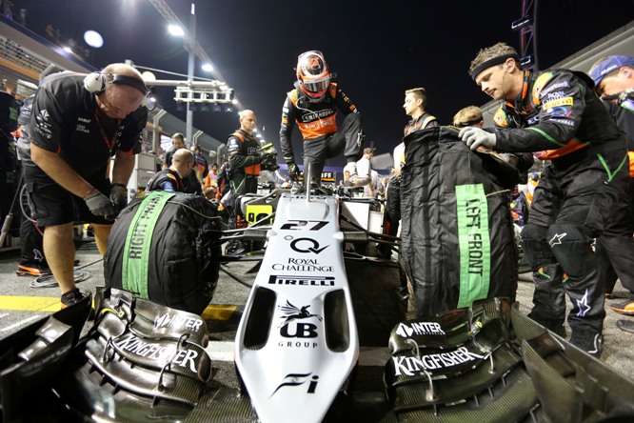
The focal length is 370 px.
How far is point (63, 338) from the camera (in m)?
0.798
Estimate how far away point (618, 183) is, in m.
1.242
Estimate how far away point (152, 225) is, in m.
1.187
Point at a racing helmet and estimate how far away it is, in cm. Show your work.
Location: (313, 73)
Opposite edges: (309, 50), (317, 99)
Size in the image = √((317 − 309)² + (99 − 50)²) = 50 px
Real size ≈ 27.4 cm
Distance from the camera = focal length × real size ÷ size in the image = 370 × 27.4 ÷ 50 = 202.8 cm
